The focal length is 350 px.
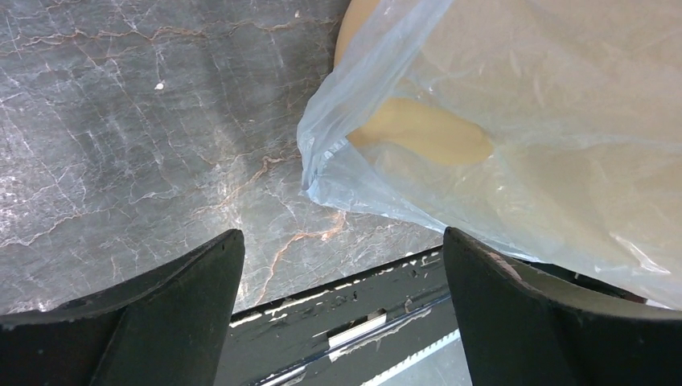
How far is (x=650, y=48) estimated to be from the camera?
3.73 inches

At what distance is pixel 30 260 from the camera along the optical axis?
18.1cm

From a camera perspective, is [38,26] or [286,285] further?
[286,285]

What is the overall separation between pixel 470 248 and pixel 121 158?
0.629 feet

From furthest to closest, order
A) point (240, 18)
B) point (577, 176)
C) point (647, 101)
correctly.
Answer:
1. point (240, 18)
2. point (577, 176)
3. point (647, 101)

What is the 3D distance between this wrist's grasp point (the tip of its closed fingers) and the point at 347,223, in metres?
0.153

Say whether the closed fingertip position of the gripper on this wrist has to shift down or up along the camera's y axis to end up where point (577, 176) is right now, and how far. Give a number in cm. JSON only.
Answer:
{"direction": "up", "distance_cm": 2.5}

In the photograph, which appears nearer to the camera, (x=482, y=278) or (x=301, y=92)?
(x=482, y=278)

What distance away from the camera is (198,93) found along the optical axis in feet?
0.703

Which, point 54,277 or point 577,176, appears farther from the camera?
point 54,277

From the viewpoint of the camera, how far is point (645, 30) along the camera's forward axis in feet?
0.310

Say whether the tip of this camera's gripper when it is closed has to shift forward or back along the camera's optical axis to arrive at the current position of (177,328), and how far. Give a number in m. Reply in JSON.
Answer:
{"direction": "back", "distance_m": 0.059}

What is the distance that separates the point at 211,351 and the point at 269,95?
0.577 ft

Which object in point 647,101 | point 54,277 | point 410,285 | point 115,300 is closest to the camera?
point 115,300

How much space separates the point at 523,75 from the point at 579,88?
0.018 m

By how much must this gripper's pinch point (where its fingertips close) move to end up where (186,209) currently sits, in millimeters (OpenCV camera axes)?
(-101, -9, 73)

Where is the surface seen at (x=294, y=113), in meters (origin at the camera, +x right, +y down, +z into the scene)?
(-0.038, -0.059, 0.255)

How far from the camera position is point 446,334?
16.45 inches

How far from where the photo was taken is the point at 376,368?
0.354 metres

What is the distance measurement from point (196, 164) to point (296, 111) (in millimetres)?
80

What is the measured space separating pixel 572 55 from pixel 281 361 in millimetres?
283

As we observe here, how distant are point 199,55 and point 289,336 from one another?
0.722 feet

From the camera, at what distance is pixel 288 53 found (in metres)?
0.244

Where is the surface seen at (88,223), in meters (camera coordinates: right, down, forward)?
(-0.145, 0.016, 0.193)

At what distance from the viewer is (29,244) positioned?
0.179 meters

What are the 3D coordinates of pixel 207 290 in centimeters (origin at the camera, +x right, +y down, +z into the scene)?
(-4.4, 3.1, 11.0)

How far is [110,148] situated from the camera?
19.3 centimetres
